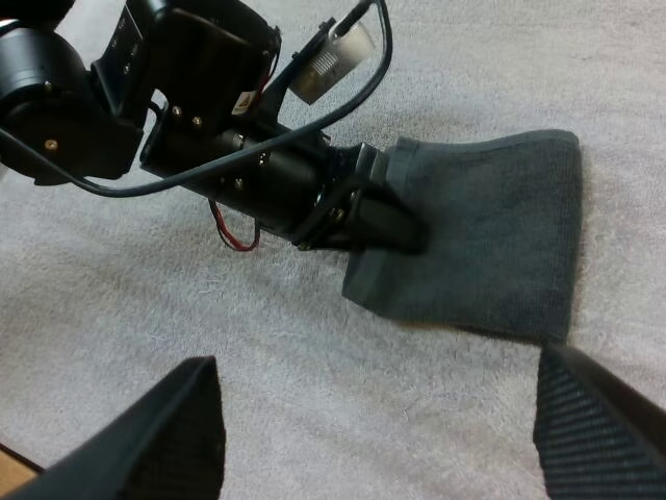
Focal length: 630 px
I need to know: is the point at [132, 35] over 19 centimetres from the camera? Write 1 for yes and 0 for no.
1

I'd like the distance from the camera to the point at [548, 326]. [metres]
0.40 metres

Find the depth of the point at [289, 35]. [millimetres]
613 millimetres

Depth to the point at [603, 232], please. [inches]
16 inches

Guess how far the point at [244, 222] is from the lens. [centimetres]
53 centimetres

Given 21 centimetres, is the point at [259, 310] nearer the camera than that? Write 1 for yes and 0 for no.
0

